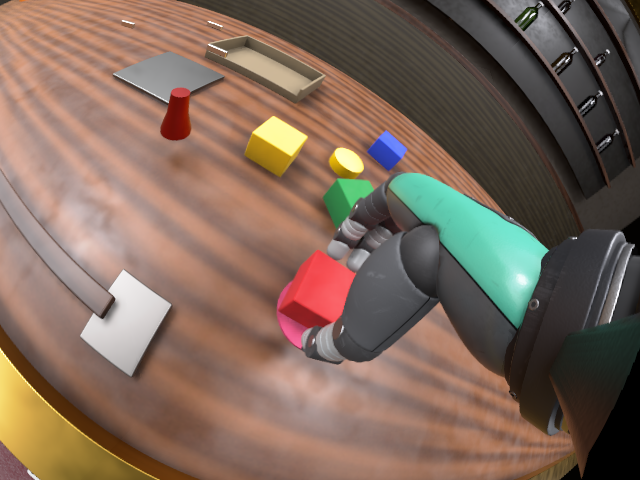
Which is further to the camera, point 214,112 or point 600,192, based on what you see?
point 600,192

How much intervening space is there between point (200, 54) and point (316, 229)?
0.447m

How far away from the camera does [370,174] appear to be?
1.348 feet

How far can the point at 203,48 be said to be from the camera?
1.285ft

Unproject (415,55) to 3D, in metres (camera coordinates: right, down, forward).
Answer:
(0.661, -1.277, 1.321)

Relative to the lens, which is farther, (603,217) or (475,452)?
(603,217)

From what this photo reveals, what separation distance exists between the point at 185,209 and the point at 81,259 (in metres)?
0.117

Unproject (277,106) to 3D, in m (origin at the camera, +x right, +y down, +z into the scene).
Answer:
(-0.073, -0.230, 0.387)

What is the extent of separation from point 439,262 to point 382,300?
0.028m

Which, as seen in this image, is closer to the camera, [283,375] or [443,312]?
[283,375]

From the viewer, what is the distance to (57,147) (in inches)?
6.51

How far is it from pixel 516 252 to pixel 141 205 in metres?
0.278

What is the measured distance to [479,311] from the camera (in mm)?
63

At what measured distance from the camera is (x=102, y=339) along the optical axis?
13.0 cm

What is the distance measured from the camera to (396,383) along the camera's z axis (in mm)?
242

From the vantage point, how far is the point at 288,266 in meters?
0.253

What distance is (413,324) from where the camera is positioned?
102mm

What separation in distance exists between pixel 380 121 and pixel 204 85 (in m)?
0.417

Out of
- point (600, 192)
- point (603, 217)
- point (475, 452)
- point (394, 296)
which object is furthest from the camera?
point (603, 217)

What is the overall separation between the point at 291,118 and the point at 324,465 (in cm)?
46.9

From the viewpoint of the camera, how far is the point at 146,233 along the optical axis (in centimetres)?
19.4

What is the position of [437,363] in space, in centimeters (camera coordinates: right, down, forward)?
(15.8, 16.6, 28.3)

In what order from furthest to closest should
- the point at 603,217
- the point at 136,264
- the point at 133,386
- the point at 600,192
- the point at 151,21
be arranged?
the point at 603,217 > the point at 600,192 > the point at 151,21 > the point at 136,264 > the point at 133,386
